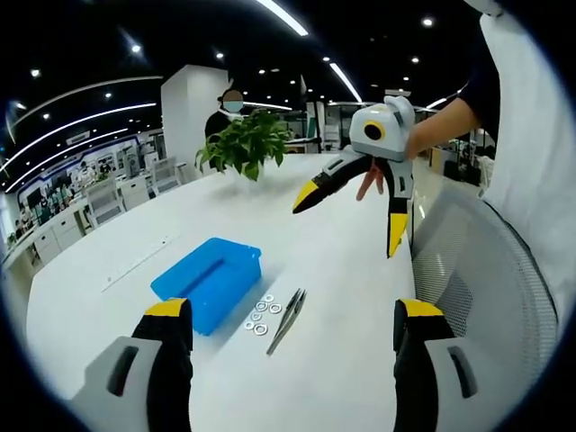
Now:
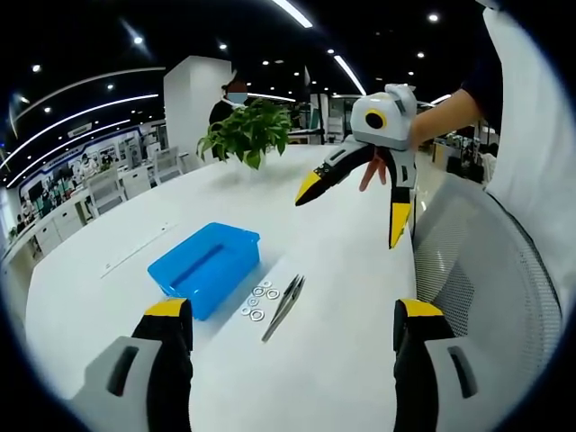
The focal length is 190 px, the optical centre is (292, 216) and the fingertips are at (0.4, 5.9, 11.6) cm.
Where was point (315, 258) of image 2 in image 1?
[315, 271]
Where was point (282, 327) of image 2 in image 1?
[285, 341]
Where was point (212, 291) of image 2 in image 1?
[215, 306]
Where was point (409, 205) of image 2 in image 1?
[406, 215]
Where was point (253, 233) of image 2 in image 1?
[254, 248]
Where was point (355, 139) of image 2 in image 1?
[353, 150]
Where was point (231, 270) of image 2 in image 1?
[234, 286]
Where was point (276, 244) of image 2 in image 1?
[277, 258]
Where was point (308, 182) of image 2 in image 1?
[305, 191]
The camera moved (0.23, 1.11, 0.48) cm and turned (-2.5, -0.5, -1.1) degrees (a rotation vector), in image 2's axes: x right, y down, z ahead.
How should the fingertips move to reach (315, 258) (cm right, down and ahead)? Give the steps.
Match in image 1: (315, 271)
Lens distortion: small
Without the rotation = (315, 271) rotated by (2.5, 0.5, 1.1) degrees = (315, 263)
Disparity in y = 263 - 258 = 5 px, too small to triangulate
Estimated depth ~ 32.3 cm
Right of the camera ~ 4.1 cm
Down from the camera ~ 7.3 cm
Offset = (right, down, depth) - fingertips = (4.1, 7.3, 32.3) - (0.4, 5.9, 11.6) = (3.7, 1.4, 20.7) cm
Between the fingers? no
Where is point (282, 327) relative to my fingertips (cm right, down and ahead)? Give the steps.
Match in image 1: (285, 341)
Lens distortion: too large to triangulate
Estimated depth ~ 20.6 cm
Right of the camera ~ -1.2 cm
Down from the camera ~ 13.7 cm
Offset = (right, down, depth) - fingertips = (-1.2, 13.7, 20.6) - (0.4, 5.9, 11.6) = (-1.6, 7.8, 9.0) cm
Between the fingers? no
